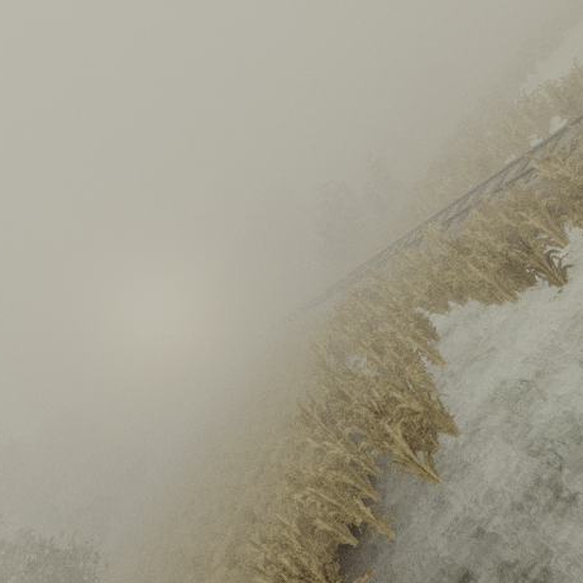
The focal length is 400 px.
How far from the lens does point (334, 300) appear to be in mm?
30480

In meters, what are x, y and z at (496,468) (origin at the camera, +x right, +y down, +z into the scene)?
(3.56, 3.07, 6.63)

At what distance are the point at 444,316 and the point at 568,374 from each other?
20.3 feet

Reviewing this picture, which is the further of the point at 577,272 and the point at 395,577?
the point at 577,272

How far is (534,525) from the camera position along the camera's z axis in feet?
17.5

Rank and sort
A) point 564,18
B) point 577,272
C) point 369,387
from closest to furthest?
point 577,272 < point 369,387 < point 564,18

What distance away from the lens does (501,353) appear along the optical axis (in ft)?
28.9

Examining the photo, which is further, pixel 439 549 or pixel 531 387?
pixel 531 387

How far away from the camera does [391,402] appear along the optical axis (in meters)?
8.87

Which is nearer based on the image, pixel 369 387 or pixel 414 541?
pixel 414 541

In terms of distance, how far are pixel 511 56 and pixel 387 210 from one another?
2205 cm

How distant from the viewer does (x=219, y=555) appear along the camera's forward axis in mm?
13367

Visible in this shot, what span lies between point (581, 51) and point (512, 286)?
74.5 feet

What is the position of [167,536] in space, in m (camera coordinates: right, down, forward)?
(-6.62, 13.40, 22.42)

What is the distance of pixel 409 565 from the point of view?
267 inches

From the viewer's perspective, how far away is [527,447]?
20.9ft

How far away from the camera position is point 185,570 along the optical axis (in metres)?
15.8

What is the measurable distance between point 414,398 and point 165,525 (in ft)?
79.7

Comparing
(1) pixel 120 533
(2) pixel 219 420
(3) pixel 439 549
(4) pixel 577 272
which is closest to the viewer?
(3) pixel 439 549
